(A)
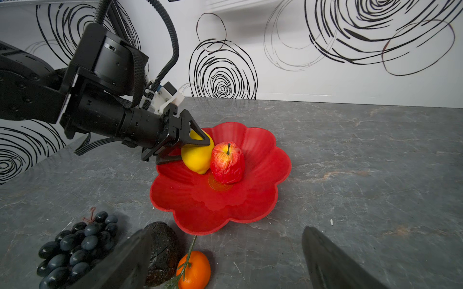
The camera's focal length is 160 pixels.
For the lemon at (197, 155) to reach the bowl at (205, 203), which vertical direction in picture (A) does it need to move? down
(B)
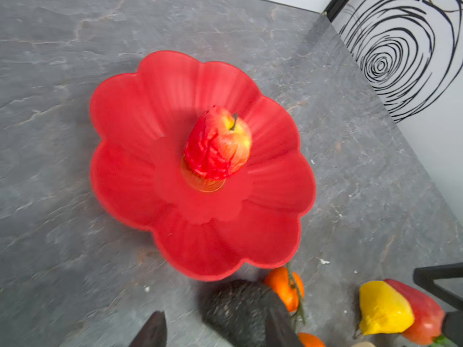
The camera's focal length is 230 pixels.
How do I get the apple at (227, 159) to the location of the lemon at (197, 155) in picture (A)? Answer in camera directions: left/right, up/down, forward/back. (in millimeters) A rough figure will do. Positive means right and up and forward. [-59, 6, 34]
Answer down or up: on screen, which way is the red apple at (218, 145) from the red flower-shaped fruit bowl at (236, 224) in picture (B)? up
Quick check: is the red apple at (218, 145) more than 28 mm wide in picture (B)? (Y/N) Y
